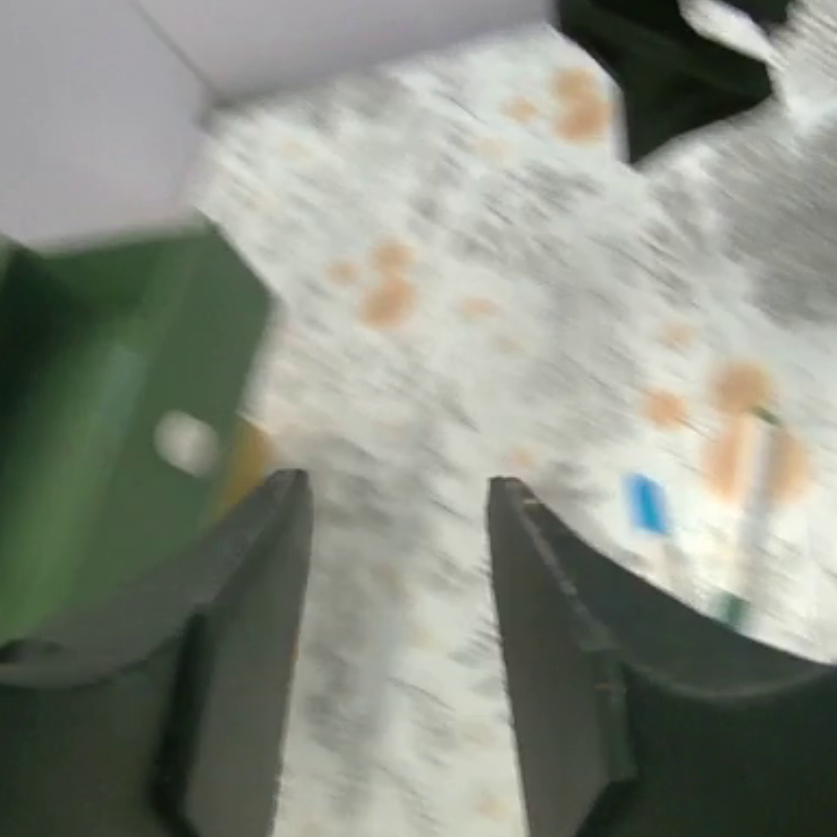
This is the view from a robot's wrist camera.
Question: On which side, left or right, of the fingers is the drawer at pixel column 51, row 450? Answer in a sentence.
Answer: The lateral correction needed for the drawer at pixel column 51, row 450 is to the left.

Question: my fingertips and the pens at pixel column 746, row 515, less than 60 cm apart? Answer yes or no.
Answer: yes

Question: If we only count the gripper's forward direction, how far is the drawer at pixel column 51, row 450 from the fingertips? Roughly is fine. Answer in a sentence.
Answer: The approach depth from the fingertips to the drawer at pixel column 51, row 450 is about 14 cm.

